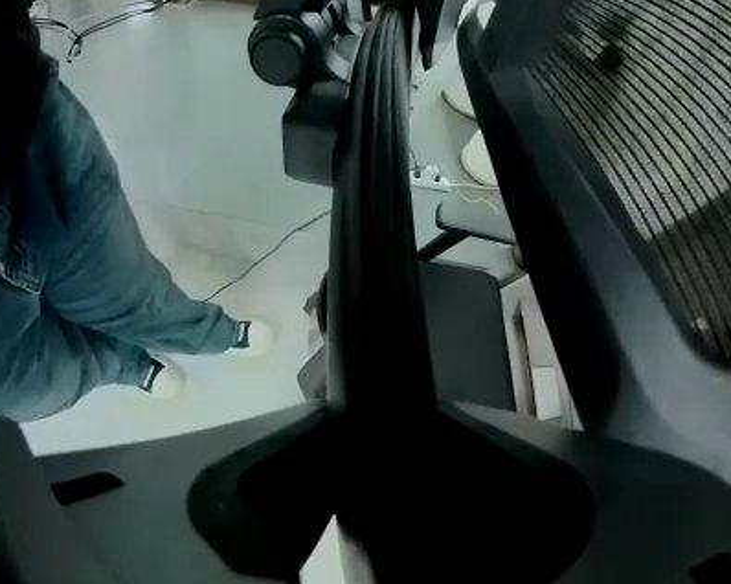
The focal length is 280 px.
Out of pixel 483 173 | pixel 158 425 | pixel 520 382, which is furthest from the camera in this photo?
pixel 483 173

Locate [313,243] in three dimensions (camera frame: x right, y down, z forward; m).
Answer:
(-0.246, -0.225, 1.274)

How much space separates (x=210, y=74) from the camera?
1.182m

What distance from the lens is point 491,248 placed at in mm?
1229

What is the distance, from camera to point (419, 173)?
45.61 inches

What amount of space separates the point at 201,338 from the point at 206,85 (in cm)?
134.6

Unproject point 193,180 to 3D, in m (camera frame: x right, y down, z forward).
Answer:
(-0.799, -0.496, 1.117)

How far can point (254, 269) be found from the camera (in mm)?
1154

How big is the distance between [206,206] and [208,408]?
0.845 metres

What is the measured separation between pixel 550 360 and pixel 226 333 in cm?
129.3

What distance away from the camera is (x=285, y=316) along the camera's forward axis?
113.5 centimetres

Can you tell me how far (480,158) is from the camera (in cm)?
126.2

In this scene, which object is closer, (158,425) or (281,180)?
(158,425)

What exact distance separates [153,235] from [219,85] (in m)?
0.868

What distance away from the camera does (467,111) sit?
140.8 cm

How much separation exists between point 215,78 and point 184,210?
2.584 feet

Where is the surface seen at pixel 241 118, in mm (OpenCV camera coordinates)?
(-611, -821, 1137)

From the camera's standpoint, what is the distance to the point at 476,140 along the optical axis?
125.0cm

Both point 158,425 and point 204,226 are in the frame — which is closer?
point 158,425

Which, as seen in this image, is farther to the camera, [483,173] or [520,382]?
[483,173]

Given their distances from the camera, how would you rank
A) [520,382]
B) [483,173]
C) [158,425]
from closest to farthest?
[158,425], [520,382], [483,173]

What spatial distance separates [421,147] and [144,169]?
1395 mm

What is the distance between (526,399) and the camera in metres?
1.036
